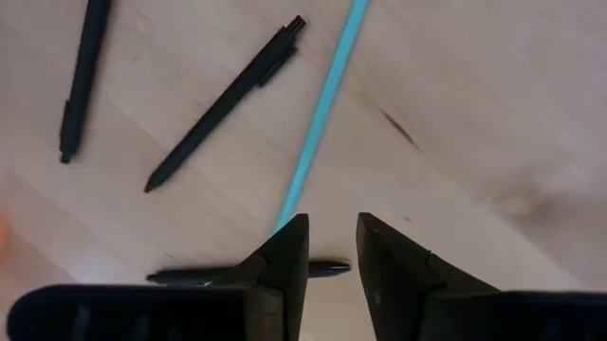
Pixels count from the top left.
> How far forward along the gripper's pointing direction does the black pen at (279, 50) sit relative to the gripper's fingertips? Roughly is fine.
The approach-axis offset between the TCP and the black pen at (279, 50) is 0.08 meters.
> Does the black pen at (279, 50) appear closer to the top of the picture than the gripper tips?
Yes.
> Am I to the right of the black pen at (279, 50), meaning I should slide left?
yes
